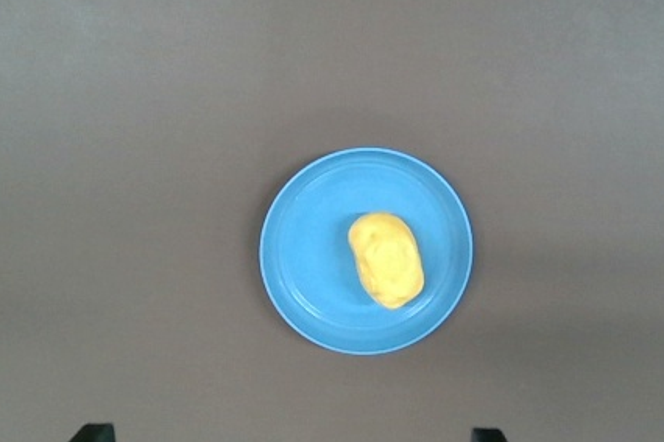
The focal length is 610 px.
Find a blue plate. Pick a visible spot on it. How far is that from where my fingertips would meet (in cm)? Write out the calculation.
Where the fingertips would meet: at (299, 441), depth ~ 16.4 cm
Blue plate: at (315, 290), depth ~ 58.1 cm
Forward = object depth - fingertip depth = 58.1 - 16.4 = 41.7 cm
Right of the fingertips ~ -1.2 cm
Down from the fingertips ~ 0.6 cm
Distance = sqrt(forward**2 + right**2 + down**2) = sqrt(41.7**2 + (-1.2)**2 + 0.6**2) = 41.7 cm
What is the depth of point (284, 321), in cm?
59.4
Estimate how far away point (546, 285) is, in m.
0.60
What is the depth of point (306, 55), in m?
0.55
